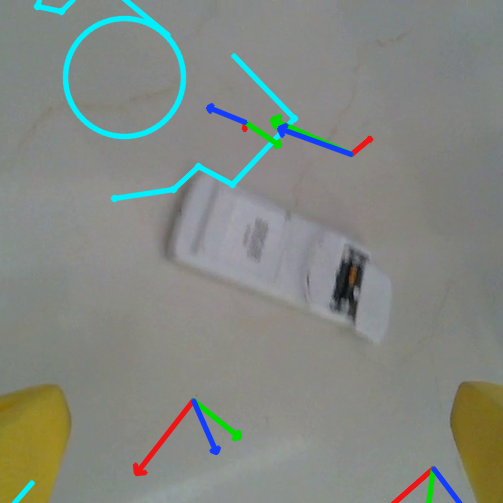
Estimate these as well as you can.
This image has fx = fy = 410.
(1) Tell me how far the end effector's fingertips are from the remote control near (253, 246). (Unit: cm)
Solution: 15.5 centimeters.
